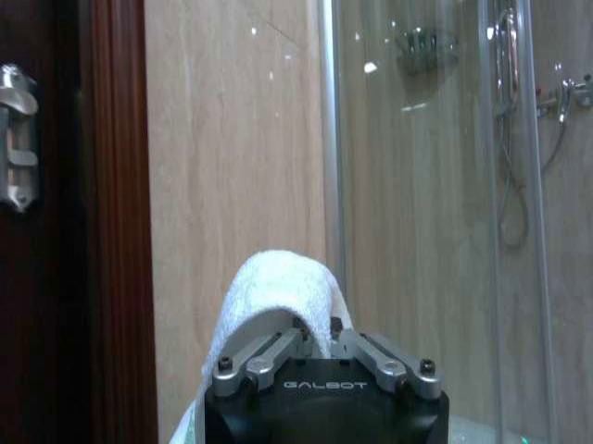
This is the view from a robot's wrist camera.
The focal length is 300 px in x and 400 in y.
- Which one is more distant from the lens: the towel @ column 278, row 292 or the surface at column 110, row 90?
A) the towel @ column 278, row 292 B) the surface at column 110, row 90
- B)
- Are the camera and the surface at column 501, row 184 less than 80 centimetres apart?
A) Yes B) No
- A)
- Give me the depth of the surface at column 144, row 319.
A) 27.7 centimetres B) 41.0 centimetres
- B)
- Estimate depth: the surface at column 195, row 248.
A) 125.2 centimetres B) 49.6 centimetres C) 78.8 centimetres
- B)
